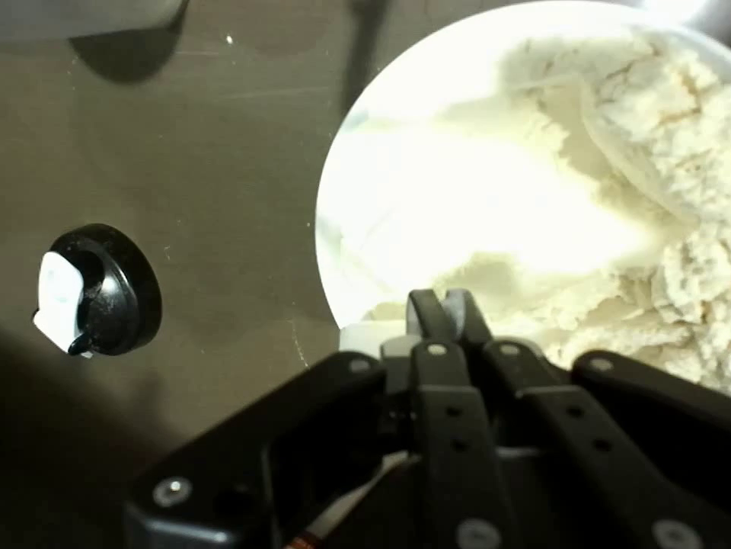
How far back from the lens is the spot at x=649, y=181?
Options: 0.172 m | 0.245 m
0.172 m

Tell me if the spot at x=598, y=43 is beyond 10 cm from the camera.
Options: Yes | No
Yes

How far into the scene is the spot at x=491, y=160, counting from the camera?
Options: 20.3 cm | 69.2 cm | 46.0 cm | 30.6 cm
20.3 cm

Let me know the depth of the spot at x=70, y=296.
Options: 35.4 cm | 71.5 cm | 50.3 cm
35.4 cm

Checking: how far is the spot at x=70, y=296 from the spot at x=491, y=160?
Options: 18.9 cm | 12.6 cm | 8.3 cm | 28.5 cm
28.5 cm

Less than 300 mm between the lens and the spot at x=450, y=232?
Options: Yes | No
Yes

